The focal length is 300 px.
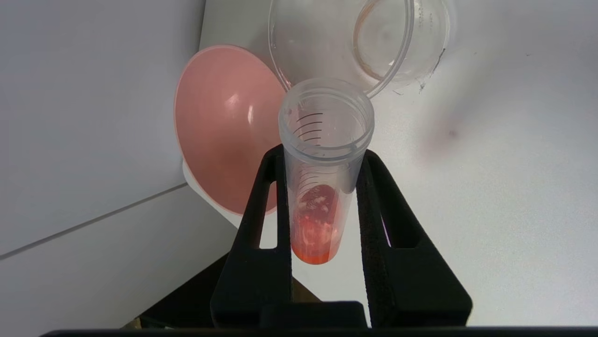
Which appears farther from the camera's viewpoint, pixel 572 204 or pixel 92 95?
pixel 92 95

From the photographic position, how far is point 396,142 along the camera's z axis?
0.26 meters

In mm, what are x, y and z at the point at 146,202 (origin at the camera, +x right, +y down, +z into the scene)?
(-211, 52, 424)

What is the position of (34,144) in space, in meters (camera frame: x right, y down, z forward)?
(-0.237, -0.019, 0.270)

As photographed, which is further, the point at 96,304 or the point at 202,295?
the point at 202,295

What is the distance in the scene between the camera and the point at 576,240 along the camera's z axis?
0.679ft

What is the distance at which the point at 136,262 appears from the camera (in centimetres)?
48.5

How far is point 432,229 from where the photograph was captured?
26.3 centimetres

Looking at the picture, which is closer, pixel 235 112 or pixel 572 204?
pixel 572 204

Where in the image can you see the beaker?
(364,42)

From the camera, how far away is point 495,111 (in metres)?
0.21

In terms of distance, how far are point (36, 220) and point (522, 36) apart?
45.1cm

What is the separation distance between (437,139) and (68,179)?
0.36 meters

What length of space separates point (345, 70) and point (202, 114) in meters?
0.15

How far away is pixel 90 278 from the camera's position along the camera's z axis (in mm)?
413

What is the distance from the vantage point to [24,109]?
0.25 metres

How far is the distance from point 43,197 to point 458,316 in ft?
1.23

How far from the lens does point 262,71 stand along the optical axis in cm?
27.3
